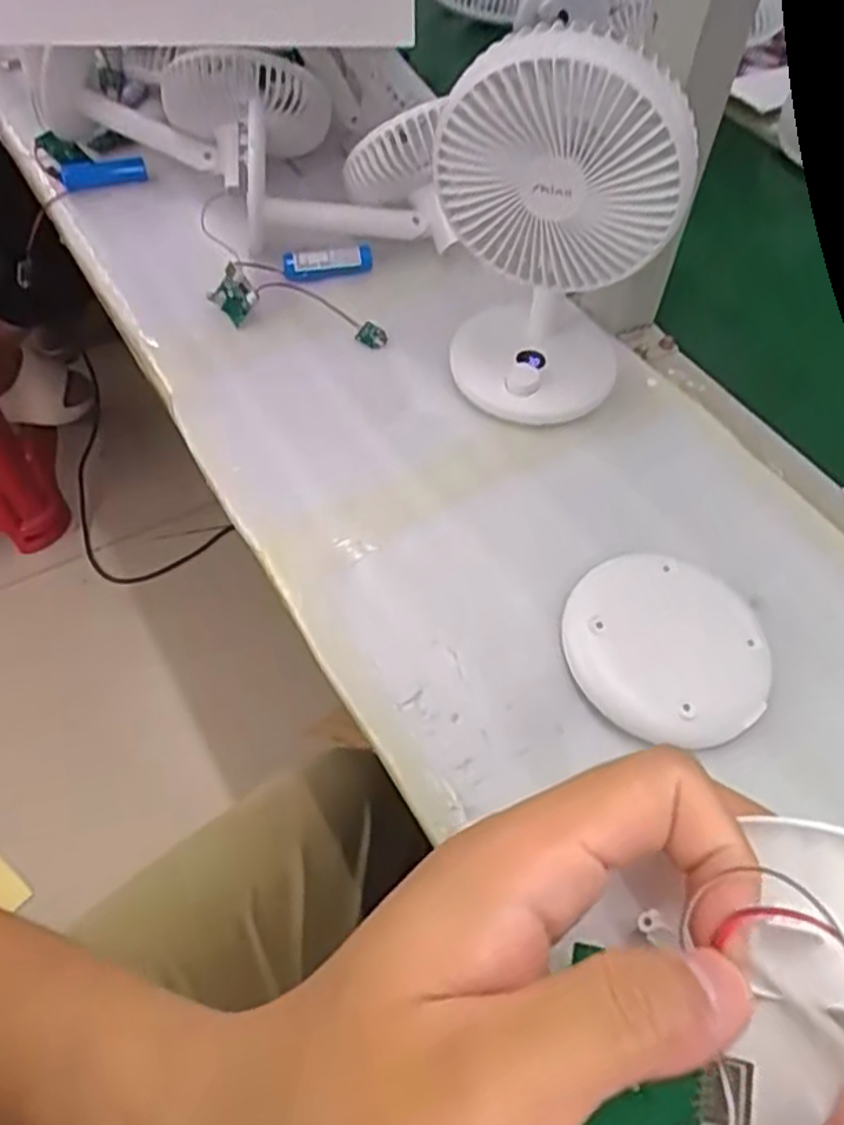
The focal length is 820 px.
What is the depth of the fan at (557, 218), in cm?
45.9
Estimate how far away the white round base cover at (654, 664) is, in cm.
42.0
